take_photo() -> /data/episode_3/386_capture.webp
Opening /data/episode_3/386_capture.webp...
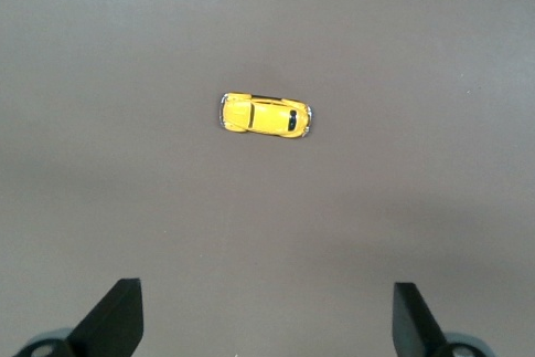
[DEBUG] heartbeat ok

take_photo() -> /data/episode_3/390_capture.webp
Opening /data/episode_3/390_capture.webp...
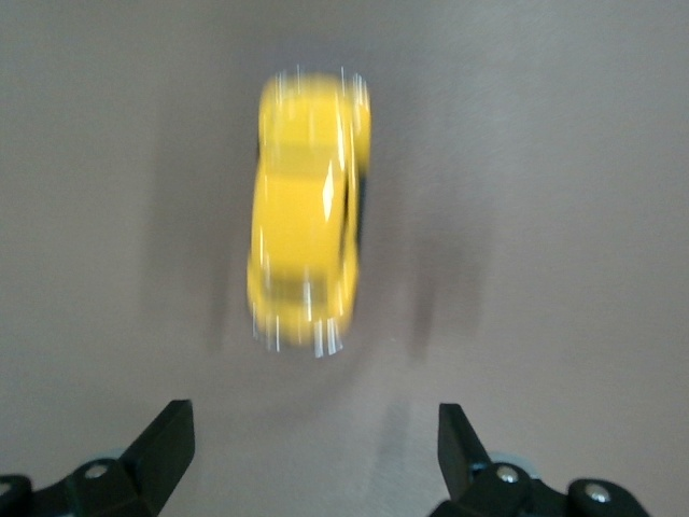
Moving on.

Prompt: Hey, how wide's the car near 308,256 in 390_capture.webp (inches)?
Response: Close to 1.5 inches.

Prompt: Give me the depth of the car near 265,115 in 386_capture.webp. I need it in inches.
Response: I'd say 20.2 inches.

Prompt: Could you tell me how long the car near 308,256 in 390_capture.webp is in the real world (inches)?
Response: It's 4.8 inches long.

